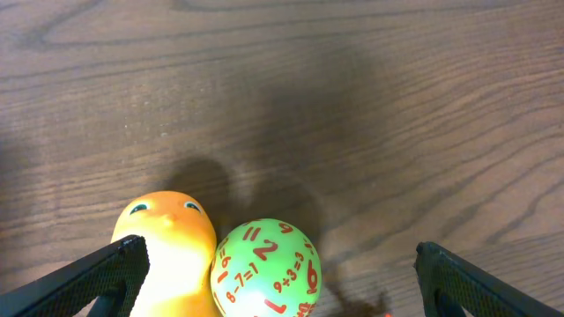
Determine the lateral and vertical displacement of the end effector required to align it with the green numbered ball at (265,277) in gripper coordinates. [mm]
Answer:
7 mm left, 44 mm down
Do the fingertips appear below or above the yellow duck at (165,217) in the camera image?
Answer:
below
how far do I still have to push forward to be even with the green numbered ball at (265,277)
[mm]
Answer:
34 mm
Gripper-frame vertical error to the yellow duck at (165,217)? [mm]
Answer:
23 mm down
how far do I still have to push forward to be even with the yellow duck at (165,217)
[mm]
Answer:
56 mm
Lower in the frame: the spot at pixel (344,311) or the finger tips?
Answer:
the spot at pixel (344,311)
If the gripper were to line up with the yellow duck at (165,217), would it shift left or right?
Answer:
left
